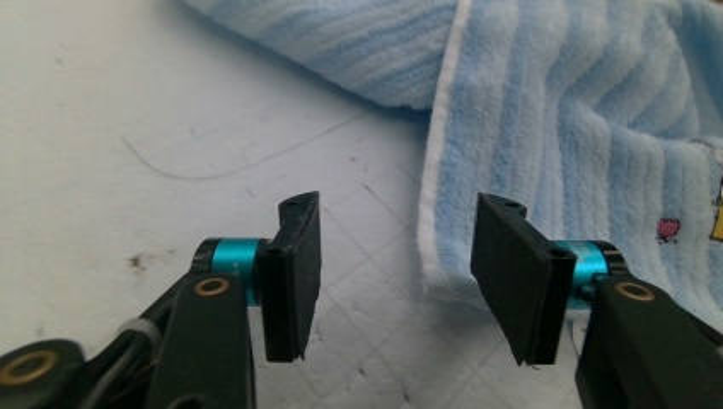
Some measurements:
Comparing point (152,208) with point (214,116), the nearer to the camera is point (152,208).
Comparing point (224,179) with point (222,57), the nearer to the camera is point (224,179).
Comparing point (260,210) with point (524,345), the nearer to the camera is point (524,345).
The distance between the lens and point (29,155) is 12.9 cm.
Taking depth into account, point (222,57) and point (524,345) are 17.9 cm apart.
